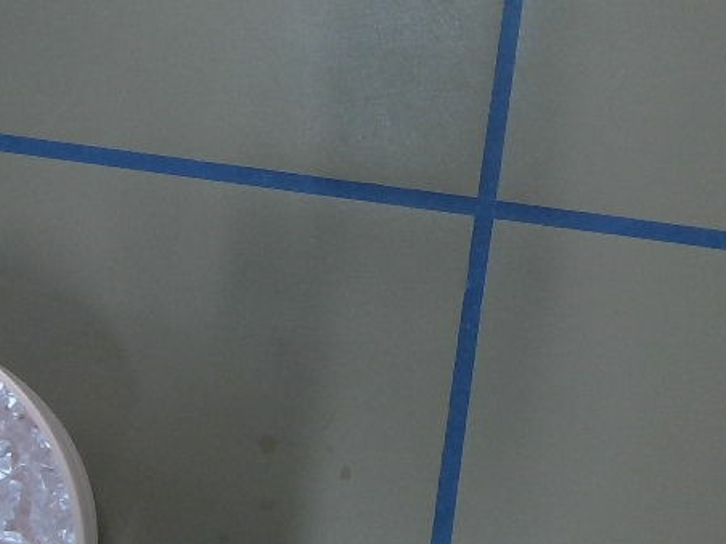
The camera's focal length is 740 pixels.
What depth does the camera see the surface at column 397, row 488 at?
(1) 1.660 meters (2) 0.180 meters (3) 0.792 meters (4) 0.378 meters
(4)

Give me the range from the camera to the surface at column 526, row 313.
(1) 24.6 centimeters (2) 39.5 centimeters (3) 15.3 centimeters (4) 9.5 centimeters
(2)

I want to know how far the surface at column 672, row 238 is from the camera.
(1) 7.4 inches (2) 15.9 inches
(2)

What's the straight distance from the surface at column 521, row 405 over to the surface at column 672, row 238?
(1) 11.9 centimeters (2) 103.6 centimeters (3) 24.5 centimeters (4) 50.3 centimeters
(1)

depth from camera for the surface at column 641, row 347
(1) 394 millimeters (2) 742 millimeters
(1)

